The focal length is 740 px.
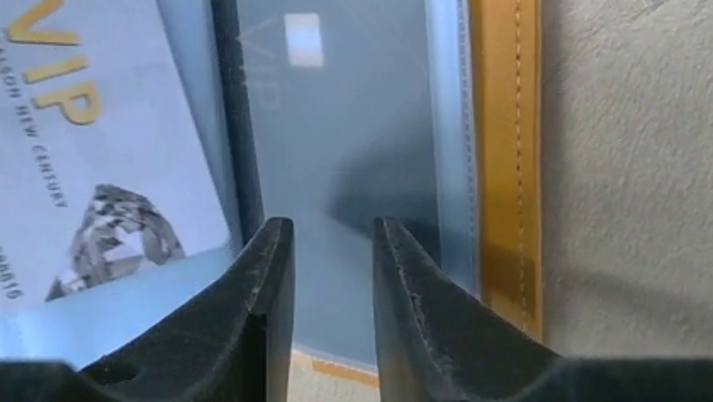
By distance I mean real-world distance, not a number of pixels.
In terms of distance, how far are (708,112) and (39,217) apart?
0.428 ft

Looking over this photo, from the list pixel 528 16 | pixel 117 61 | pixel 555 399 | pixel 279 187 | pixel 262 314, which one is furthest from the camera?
pixel 279 187

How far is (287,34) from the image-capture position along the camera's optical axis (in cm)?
15.1

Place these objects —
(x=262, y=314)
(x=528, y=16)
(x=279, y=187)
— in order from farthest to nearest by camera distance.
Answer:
(x=279, y=187) > (x=528, y=16) > (x=262, y=314)

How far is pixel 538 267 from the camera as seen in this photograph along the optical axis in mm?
146

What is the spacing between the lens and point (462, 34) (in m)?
0.13

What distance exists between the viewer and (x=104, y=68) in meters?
0.15

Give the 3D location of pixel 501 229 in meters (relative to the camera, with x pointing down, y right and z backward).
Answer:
(0.005, 0.028, -0.145)

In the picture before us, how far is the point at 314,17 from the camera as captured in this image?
0.482 feet

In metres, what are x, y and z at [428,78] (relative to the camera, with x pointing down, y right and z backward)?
(-0.023, 0.014, -0.140)

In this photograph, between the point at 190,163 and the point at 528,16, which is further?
the point at 190,163

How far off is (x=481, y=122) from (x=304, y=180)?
4.5 cm

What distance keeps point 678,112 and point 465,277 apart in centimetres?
5.2

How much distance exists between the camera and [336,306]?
0.574 feet

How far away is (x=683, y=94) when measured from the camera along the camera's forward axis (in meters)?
0.13

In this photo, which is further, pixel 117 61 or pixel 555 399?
pixel 117 61

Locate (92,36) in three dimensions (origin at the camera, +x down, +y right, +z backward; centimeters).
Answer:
(-3.3, -5.2, -14.3)

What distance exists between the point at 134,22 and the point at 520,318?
98 millimetres

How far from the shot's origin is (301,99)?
0.512ft

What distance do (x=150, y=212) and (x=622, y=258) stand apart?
0.10 meters

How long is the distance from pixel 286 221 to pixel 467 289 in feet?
0.13

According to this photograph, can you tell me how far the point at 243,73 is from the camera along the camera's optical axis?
16.0 cm

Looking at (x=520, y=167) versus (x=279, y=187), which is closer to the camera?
(x=520, y=167)
